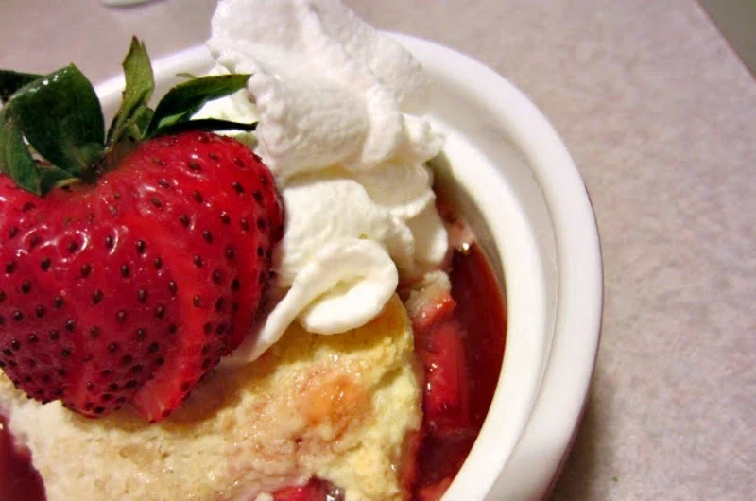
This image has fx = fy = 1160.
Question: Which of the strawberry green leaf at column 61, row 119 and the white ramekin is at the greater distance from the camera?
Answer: white ramekin

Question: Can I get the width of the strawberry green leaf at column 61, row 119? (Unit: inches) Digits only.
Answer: 0.5

